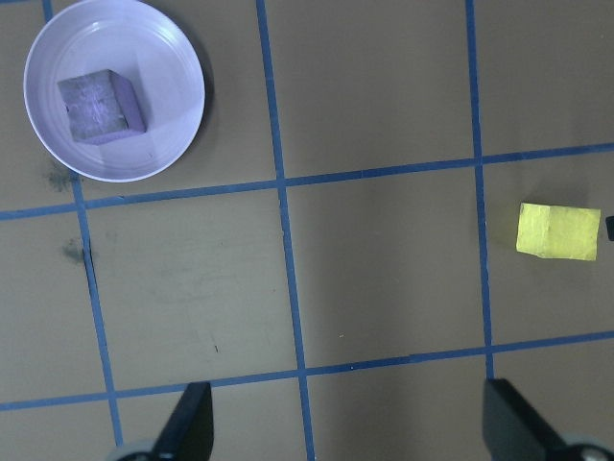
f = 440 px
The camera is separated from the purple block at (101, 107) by 45.8 centimetres.
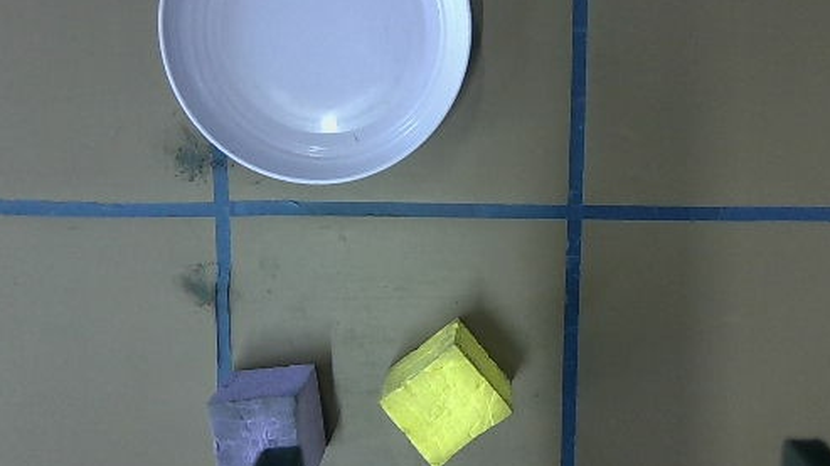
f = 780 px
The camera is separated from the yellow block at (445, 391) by 48.4 centimetres.
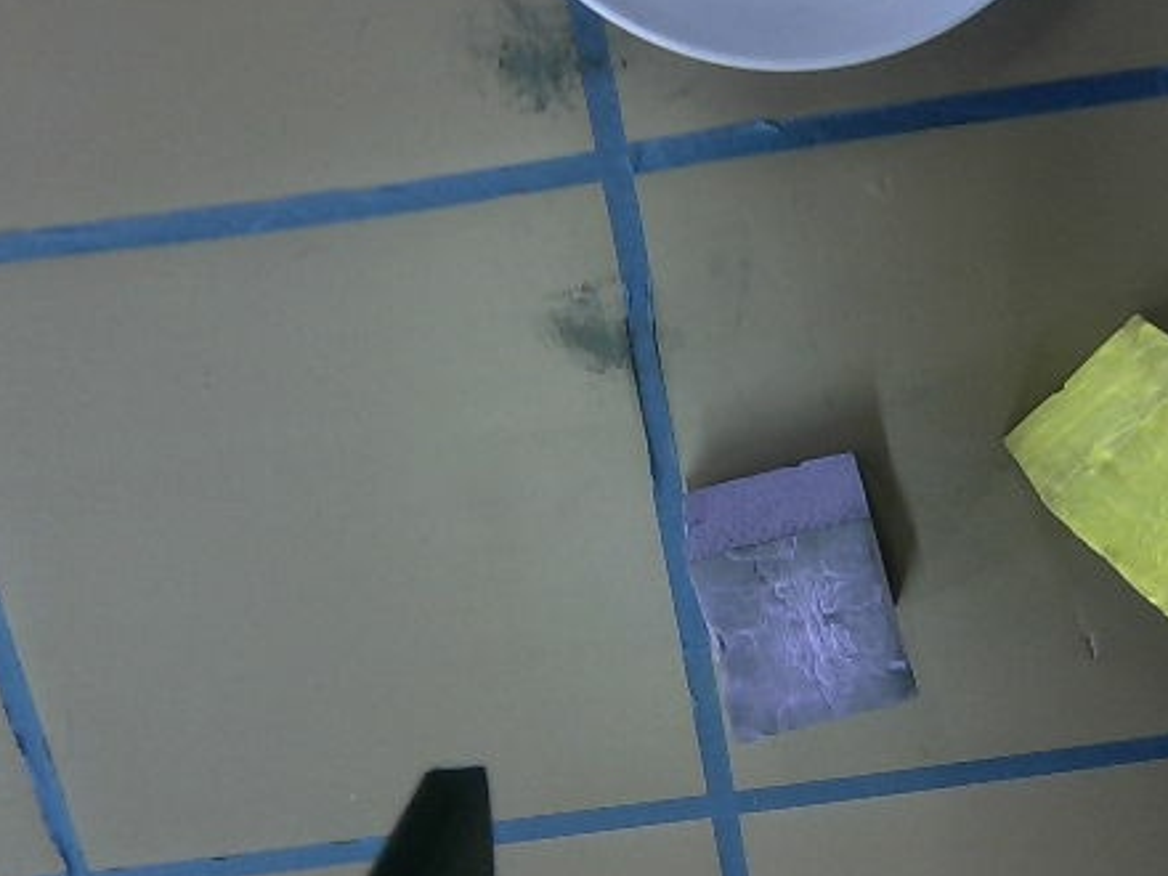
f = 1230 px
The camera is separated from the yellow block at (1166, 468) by 35.9 centimetres.
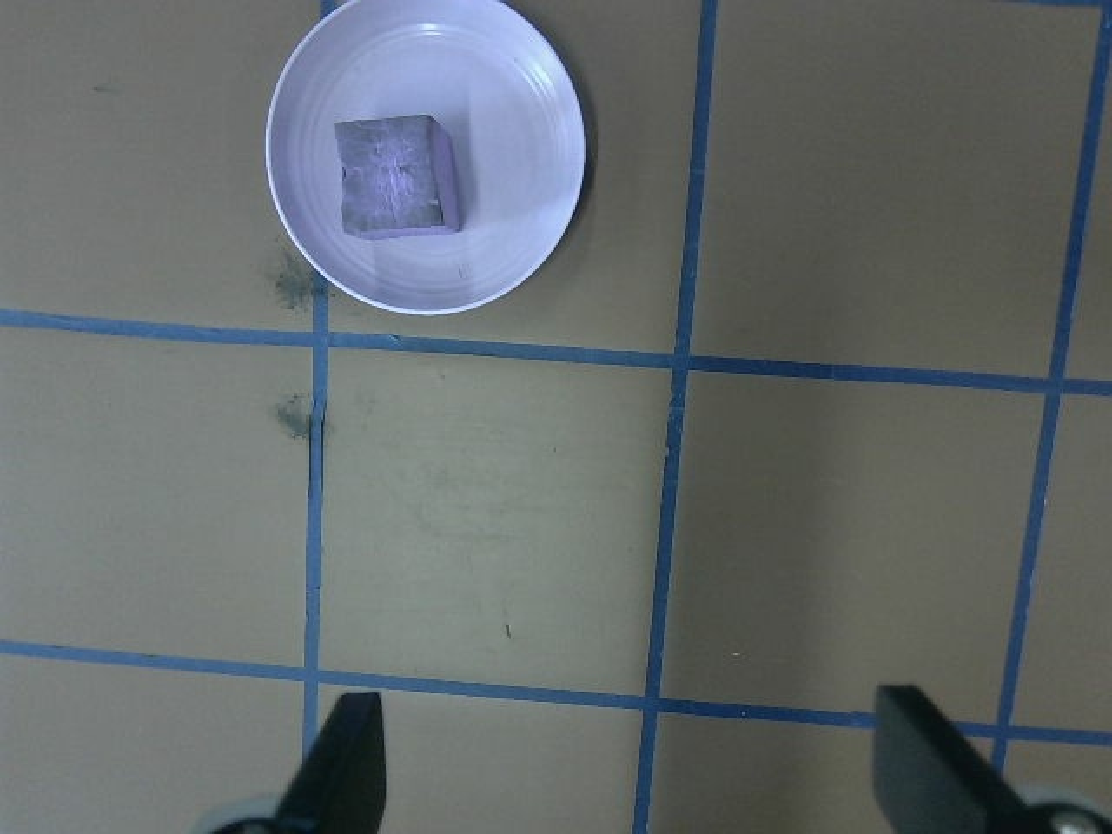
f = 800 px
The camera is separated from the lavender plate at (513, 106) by 51.0 centimetres.
